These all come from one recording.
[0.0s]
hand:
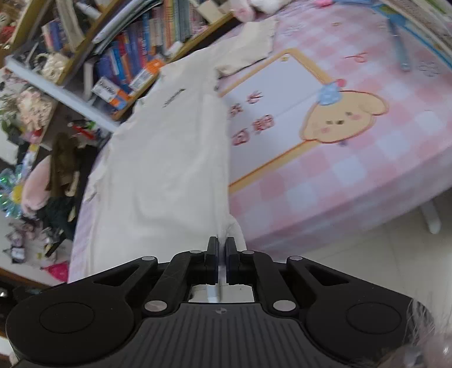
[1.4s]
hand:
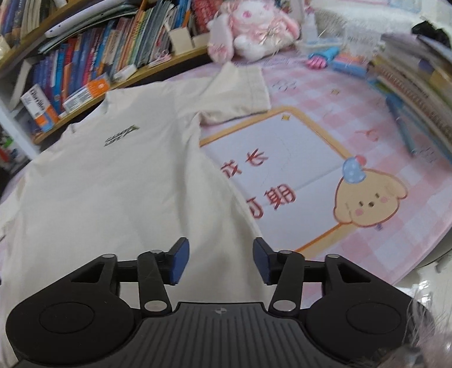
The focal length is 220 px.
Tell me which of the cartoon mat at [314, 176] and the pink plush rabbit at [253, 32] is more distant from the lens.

The pink plush rabbit

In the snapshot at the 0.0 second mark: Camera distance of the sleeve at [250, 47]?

38.6 cm

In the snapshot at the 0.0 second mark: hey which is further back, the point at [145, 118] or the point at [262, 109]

The point at [145, 118]

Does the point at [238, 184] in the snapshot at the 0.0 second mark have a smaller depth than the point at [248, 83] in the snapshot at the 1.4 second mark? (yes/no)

Yes

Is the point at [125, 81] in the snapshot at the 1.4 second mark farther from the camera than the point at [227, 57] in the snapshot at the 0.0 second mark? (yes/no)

Yes

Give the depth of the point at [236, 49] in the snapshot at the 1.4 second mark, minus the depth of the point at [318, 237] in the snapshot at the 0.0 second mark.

26.1 cm

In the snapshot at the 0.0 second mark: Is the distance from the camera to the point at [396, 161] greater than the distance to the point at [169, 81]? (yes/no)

No

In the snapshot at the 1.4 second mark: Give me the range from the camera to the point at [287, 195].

22.1 cm

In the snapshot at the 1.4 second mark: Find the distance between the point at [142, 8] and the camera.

42.5 cm

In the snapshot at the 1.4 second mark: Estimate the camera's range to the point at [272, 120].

30.4 cm

